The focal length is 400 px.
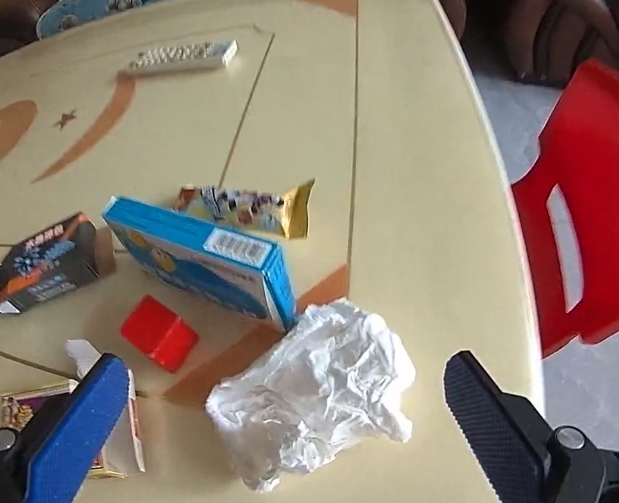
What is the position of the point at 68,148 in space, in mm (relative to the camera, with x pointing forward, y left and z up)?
(359, 257, 110)

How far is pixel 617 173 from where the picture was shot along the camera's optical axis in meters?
0.300

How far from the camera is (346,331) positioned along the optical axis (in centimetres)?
17.6

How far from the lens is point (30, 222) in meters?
0.303

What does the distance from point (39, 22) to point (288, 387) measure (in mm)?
1533

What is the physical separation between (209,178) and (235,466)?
0.212 m

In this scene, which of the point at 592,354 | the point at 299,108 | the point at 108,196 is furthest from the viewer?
the point at 592,354

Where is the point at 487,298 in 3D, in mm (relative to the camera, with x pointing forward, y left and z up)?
(217, -105, -28)

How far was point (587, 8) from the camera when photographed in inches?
29.37

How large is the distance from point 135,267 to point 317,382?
163 millimetres

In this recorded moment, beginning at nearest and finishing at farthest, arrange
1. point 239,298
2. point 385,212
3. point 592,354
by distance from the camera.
point 239,298
point 385,212
point 592,354

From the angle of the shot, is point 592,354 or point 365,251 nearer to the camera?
point 365,251

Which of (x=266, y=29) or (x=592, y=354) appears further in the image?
(x=592, y=354)

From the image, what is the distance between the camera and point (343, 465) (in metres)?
0.177

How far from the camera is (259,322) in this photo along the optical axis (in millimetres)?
226

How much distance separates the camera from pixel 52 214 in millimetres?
305

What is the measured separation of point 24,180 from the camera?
343mm

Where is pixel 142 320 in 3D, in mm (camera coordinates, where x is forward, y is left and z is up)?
(201, 90, -38)

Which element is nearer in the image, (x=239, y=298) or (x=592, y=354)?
(x=239, y=298)

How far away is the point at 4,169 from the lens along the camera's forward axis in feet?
1.204

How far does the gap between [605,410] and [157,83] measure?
2.879ft

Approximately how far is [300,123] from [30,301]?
25.9 centimetres

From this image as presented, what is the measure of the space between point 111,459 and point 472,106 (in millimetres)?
377
